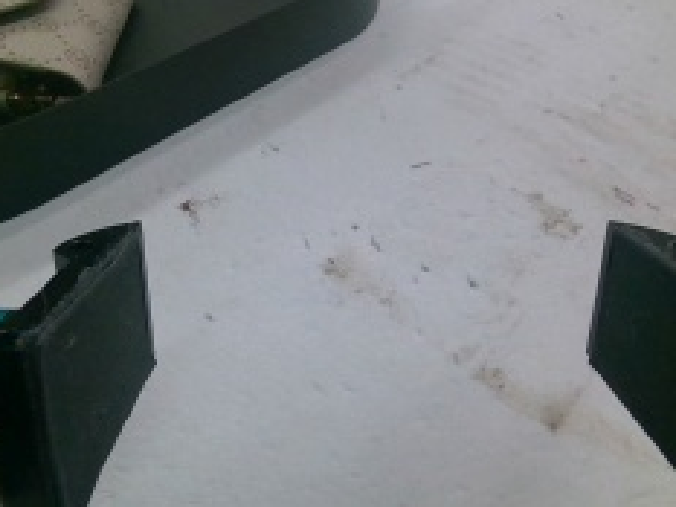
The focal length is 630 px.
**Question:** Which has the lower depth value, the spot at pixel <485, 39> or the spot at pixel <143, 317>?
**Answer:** the spot at pixel <143, 317>

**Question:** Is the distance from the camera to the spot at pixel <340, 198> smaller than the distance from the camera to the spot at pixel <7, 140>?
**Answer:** no

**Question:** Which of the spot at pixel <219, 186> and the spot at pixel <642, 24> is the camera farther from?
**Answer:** the spot at pixel <642, 24>

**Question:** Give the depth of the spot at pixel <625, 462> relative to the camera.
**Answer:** roughly 14.8 centimetres

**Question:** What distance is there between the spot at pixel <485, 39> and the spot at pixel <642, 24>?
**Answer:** roughly 9.0 centimetres

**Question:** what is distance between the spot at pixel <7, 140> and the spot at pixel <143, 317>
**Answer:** roughly 9.5 centimetres

